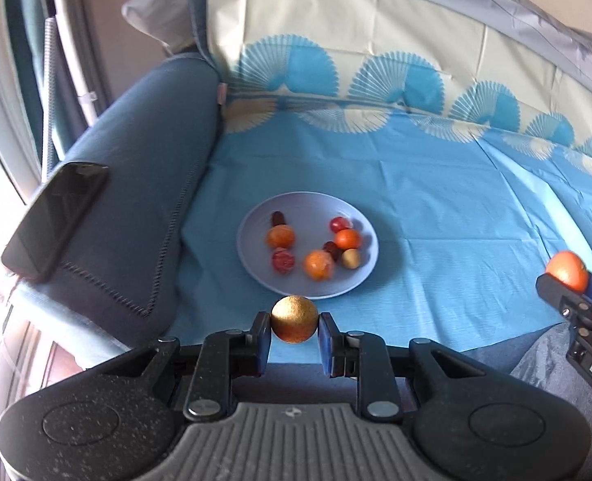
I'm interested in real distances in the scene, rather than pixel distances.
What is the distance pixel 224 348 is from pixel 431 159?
25.88 inches

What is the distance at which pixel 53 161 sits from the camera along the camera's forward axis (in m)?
0.588

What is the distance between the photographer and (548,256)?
44.0 centimetres

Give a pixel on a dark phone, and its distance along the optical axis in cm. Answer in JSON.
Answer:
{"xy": [55, 217], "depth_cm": 24.4}

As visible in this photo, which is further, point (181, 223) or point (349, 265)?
point (181, 223)

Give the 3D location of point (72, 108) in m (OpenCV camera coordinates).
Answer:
(-0.661, -0.393, 0.657)

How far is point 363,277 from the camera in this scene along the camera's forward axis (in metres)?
0.386

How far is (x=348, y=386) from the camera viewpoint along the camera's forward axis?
0.307 m

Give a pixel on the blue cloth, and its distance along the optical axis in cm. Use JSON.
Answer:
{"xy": [447, 201], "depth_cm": 53.0}

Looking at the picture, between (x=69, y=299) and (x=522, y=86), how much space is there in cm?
110.3

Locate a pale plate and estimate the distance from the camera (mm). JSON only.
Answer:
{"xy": [259, 275], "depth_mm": 391}

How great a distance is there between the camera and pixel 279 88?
2.248 ft

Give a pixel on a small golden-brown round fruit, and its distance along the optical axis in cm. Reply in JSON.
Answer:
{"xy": [294, 318], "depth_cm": 13.6}

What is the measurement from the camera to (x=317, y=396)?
303 mm

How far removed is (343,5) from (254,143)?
1.344ft

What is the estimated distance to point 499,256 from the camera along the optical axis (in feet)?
1.448

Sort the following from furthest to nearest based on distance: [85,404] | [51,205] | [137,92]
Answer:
[137,92] > [51,205] > [85,404]

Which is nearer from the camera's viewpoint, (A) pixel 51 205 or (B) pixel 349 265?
(A) pixel 51 205

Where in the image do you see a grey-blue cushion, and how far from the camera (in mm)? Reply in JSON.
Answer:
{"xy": [141, 156], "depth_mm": 364}

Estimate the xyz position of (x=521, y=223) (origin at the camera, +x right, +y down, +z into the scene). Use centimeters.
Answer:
(46.0, -3.7, 49.7)

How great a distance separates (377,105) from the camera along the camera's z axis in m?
0.710

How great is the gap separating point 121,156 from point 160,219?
0.101 metres
